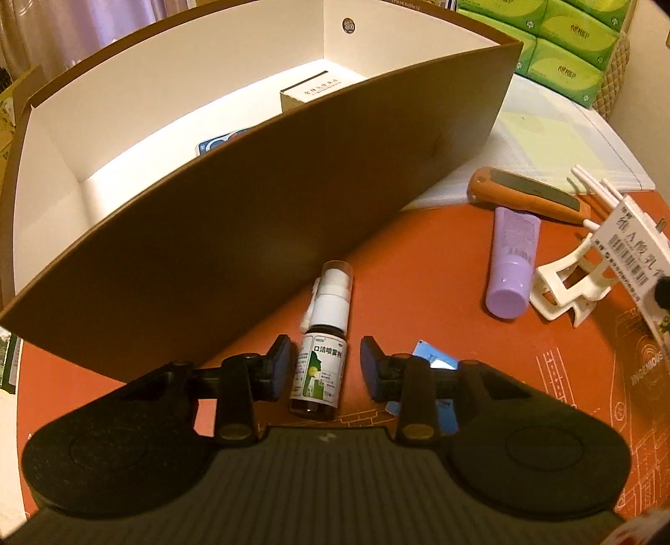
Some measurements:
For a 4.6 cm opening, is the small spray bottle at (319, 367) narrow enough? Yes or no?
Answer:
yes
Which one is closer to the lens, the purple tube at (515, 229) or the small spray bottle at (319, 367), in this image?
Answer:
the small spray bottle
